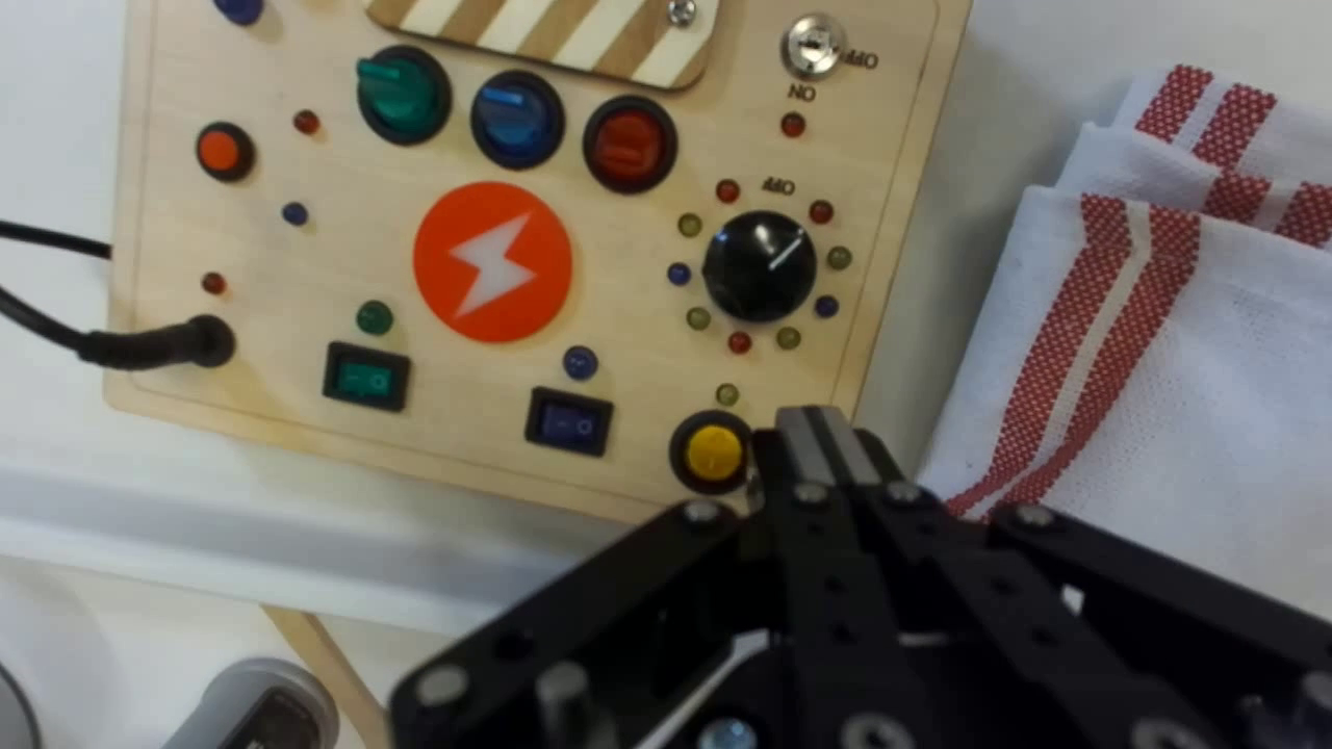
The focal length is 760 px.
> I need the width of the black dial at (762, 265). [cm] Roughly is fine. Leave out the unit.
3
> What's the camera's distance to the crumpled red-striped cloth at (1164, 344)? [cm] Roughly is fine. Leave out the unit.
17
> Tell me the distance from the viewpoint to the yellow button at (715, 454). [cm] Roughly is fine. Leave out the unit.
19
